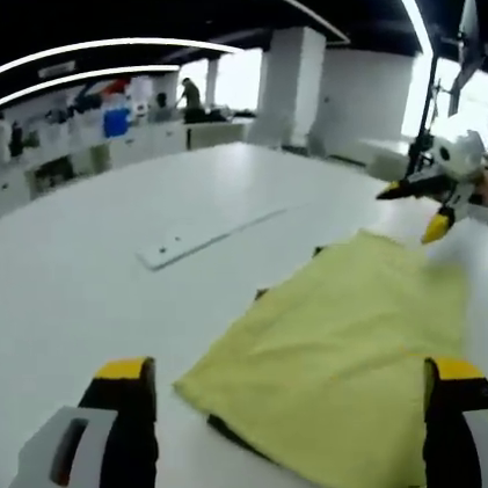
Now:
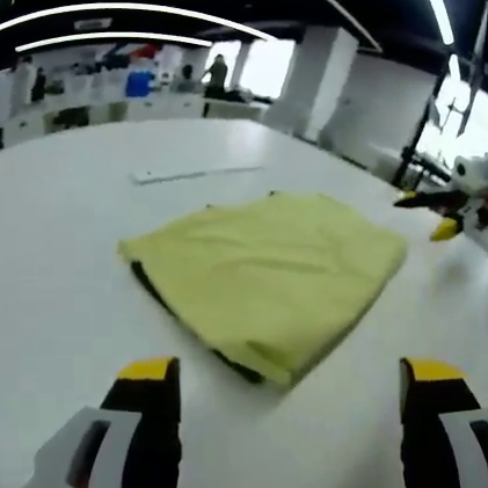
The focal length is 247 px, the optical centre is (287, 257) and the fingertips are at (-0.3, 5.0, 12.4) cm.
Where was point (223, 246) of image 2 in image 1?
[301, 356]
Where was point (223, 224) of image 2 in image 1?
[288, 321]
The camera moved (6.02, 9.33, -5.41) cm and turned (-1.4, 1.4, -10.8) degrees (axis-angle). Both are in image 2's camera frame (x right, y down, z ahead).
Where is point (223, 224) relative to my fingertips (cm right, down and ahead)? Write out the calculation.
Match in image 1: (288, 321)
Lens distortion: small
Corrected for the turn = (288, 321) rotated by (1.4, -1.4, 10.8) degrees = (271, 313)
Shift in y = 313 − 224 = 89 px
Pixels from centre = 313 − 257 = 56 px
Depth = (focal length × move down − pixels from centre × move ahead) / shift = (247 × 9.33 − 56 × (-5.41)) / 89 = (2304.51 − (-302.96)) / 89 = 2607.47 / 89 = 29.3 cm
Right of the camera ≈ -7.9 cm
Down from the camera ≈ -4.1 cm
From the fingertips = (right, down, depth) − fingertips = (-7.9, -4.1, 29.3) − (-0.3, 5.0, 12.4) = (-7.6, -9.1, 16.9) cm
Is that point where the fingertips would close? no
